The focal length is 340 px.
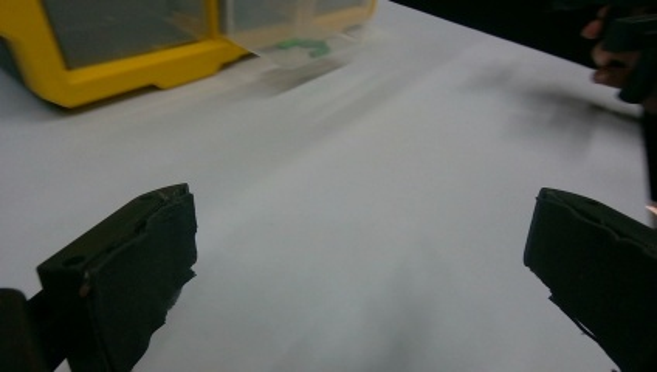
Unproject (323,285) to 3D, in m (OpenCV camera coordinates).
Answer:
(-0.003, 0.047, 0.160)

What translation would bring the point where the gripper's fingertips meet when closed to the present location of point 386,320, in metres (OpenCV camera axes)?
(0.017, 0.053, 0.039)

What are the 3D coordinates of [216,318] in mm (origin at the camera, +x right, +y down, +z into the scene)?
(-47, 55, 141)

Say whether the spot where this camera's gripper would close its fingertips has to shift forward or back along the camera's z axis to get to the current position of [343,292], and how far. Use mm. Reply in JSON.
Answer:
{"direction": "forward", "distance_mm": 46}

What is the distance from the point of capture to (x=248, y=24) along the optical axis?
268 mm

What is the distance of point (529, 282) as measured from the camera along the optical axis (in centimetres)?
18.1

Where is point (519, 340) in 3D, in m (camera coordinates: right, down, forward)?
(0.089, 0.072, 0.156)

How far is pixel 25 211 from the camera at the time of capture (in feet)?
0.535

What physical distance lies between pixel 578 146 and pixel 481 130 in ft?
0.313

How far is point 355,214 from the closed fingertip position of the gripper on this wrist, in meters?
0.086

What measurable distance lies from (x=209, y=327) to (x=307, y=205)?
0.277 feet

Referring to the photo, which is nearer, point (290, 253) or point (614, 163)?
point (290, 253)

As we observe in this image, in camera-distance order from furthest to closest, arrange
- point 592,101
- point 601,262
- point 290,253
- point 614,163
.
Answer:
point 592,101 > point 614,163 > point 290,253 > point 601,262

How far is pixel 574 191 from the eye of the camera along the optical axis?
252 millimetres

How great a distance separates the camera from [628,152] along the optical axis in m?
0.312

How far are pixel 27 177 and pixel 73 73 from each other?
0.078m

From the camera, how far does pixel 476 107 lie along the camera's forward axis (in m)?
0.332

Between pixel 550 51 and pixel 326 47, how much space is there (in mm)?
453

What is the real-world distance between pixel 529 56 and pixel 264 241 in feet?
1.632

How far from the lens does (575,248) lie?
7.3cm

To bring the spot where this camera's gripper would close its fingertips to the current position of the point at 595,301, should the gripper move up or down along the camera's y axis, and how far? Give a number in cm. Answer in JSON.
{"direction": "down", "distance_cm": 1.7}

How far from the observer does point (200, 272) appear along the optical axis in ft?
0.509

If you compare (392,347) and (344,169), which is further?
(344,169)

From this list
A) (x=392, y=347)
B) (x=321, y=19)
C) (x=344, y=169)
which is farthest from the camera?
(x=321, y=19)

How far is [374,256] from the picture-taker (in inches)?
7.00

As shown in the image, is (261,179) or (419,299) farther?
(261,179)
